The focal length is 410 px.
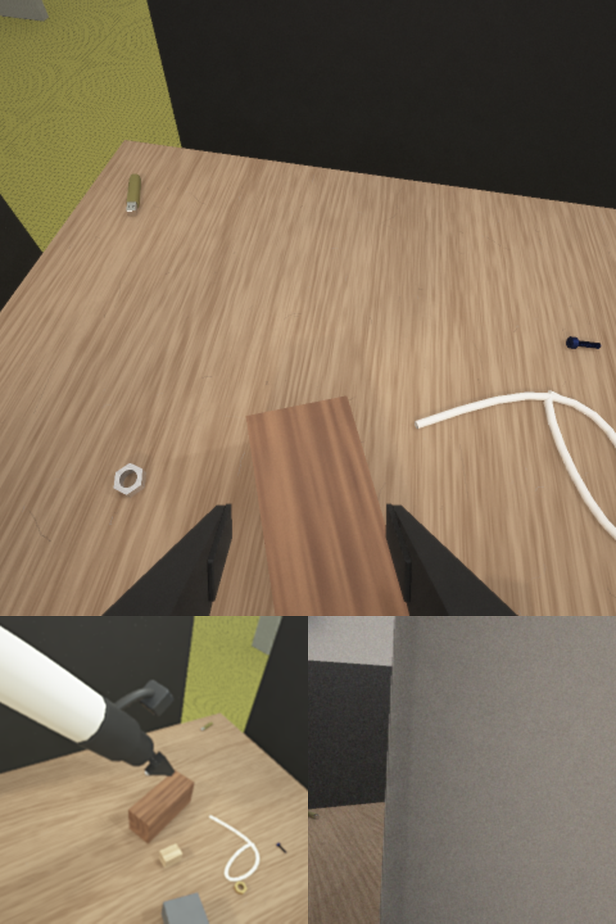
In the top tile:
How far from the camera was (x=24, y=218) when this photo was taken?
1.607m

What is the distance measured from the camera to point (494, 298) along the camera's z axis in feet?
1.147

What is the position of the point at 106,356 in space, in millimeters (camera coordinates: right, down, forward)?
(-150, 36, 303)

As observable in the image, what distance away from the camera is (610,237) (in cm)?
39.8

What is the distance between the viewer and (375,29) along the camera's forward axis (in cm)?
45.7

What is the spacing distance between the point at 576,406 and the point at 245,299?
0.257 meters

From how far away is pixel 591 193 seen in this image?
57.8cm

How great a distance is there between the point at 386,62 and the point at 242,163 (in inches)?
8.48

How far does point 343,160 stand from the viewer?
601mm

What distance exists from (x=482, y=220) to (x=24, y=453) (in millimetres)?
422

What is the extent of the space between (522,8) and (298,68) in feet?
0.808

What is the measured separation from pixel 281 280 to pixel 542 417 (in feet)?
0.726

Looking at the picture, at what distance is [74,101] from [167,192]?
86.21 inches

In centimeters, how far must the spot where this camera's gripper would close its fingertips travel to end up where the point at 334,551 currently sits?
7.0

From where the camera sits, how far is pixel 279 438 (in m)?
0.206

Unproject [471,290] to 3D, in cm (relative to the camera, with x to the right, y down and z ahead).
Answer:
(14.0, -1.5, 35.3)

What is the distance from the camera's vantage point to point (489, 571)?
0.779 ft

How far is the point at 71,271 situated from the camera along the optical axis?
0.346 meters

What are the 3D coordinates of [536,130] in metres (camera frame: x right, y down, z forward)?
(0.286, -0.224, 0.519)
